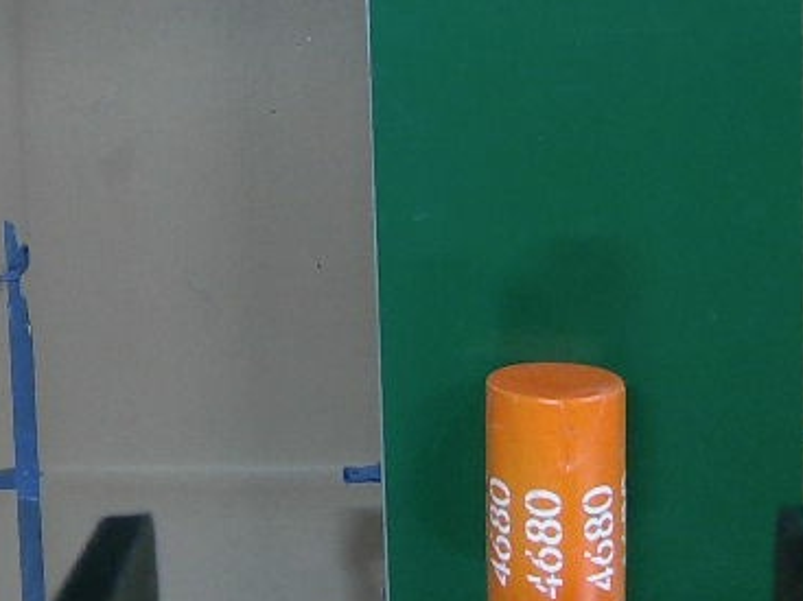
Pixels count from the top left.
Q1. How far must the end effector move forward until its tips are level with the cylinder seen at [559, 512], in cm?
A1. The cylinder seen at [559, 512] is 15.3 cm ahead.

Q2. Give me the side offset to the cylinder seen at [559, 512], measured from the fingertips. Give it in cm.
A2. Estimate: 4.2 cm right.

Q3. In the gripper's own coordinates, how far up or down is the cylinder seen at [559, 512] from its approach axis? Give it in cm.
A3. It's 6.4 cm down in the gripper's frame.

